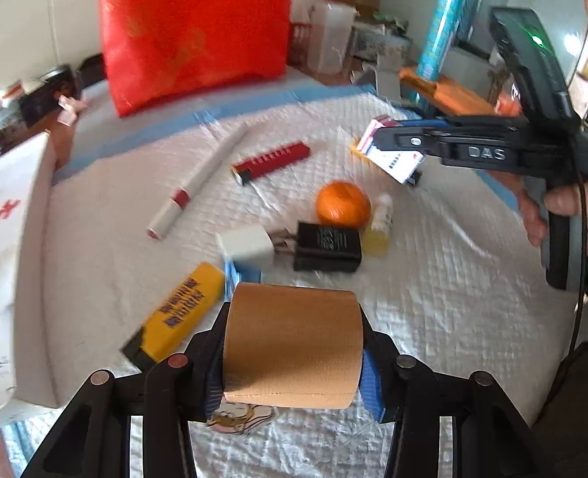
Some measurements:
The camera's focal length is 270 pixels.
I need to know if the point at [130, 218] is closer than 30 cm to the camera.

Yes.

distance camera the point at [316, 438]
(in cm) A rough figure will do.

The point at [316, 438] appears at a camera distance of 11 cm.

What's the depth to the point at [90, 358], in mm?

The range from the camera to the point at [90, 358] is 120 mm.

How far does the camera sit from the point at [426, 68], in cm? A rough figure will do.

The distance from the camera to the point at [426, 68] is 54 cm.

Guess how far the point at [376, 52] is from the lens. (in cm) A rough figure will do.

From where the picture was taken, the point at [376, 52] is about 57 cm away.

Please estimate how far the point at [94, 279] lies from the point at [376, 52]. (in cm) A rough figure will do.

Going straight from the point at [94, 279] to the point at [376, 52] covers 75 cm.

